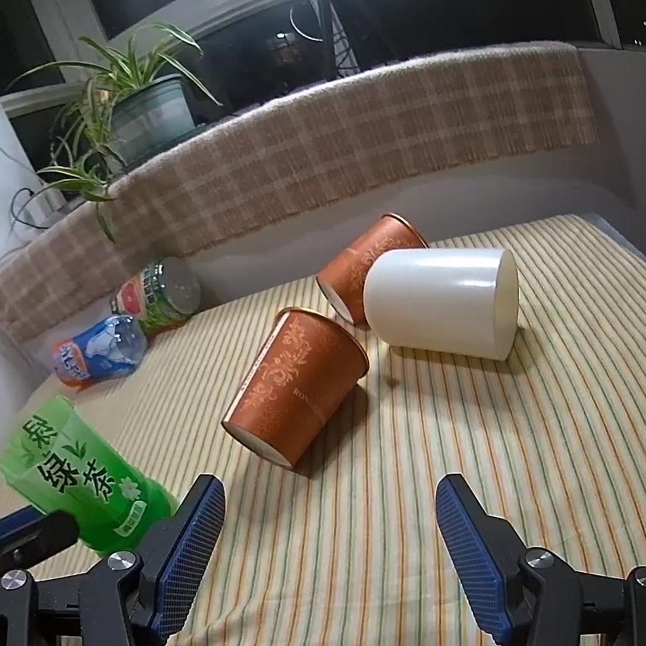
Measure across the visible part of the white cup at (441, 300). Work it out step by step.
True size ≈ 6.6 cm
Endpoints: (441, 248), (441, 350)
Size in pixels = 350 - 248 = 102 px
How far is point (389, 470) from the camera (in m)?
0.22
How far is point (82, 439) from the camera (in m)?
0.16
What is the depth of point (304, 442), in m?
0.23
